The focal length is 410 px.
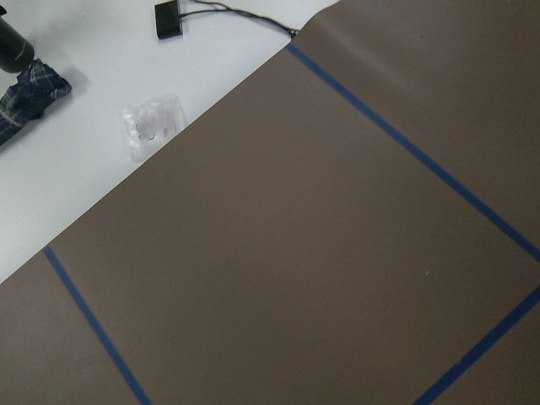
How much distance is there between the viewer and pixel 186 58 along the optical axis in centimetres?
60.0

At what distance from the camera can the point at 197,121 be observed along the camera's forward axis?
1.547 feet

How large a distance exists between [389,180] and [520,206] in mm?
122

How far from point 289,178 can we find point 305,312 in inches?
5.40

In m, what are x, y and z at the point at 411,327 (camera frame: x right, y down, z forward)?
(0.100, 0.111, 0.364)

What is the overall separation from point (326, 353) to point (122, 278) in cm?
22.8

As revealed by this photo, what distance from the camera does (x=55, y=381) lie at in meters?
0.412

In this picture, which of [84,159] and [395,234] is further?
[84,159]

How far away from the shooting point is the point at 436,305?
1.198 feet

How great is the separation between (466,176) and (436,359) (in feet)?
0.563

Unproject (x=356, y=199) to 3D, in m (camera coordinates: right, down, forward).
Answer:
(0.057, -0.003, 0.409)

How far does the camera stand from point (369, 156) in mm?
421

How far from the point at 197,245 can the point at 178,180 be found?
80 millimetres

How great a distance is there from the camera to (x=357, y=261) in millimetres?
391

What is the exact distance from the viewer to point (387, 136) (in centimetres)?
42.4

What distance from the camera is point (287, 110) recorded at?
0.455 meters

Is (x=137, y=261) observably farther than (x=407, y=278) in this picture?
Yes

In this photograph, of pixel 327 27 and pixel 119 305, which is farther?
pixel 327 27

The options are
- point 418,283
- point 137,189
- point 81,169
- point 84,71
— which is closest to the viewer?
point 418,283

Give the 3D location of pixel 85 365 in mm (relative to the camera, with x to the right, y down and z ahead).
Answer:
(-216, 165, 412)

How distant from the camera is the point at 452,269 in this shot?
37.2 centimetres

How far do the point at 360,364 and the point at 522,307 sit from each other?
148mm

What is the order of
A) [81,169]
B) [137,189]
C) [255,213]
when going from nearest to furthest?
[255,213], [137,189], [81,169]
